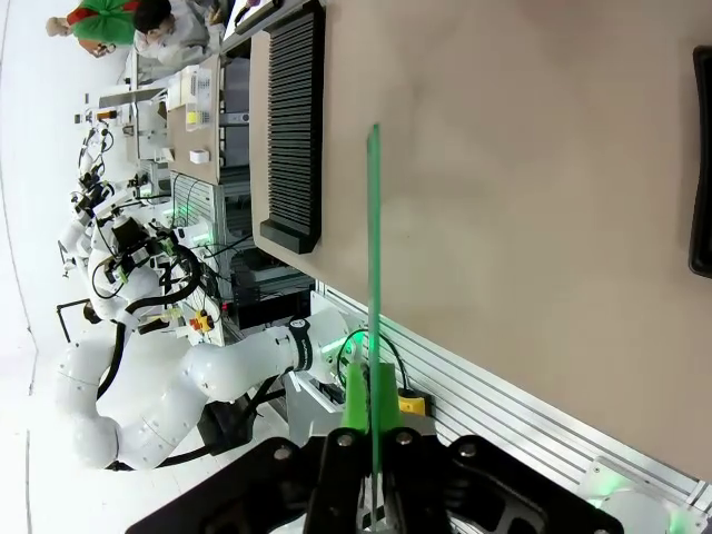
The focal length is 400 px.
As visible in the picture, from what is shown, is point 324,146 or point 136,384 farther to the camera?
point 136,384

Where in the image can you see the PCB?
[375,278]

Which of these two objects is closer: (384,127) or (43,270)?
(384,127)

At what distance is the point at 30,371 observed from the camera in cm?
357.2

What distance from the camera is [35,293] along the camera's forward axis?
12.735ft

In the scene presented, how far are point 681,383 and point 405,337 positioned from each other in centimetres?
59.4

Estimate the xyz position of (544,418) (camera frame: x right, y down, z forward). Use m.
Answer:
(0.307, 0.235, 0.583)

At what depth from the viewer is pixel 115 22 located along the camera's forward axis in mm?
2348

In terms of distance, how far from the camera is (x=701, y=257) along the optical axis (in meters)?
0.242

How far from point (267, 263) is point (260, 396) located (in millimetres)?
1238

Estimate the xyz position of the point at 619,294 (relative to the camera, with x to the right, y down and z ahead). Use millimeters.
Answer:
(255, 18, 334)

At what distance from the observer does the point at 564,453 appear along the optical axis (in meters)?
0.555

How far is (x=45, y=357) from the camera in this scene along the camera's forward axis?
388.1cm

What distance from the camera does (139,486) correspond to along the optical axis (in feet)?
8.316

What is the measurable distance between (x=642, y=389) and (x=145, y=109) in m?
3.992

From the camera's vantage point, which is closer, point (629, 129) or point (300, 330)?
point (629, 129)

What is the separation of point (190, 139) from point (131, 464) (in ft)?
5.630

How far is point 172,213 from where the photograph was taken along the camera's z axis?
2.509 meters
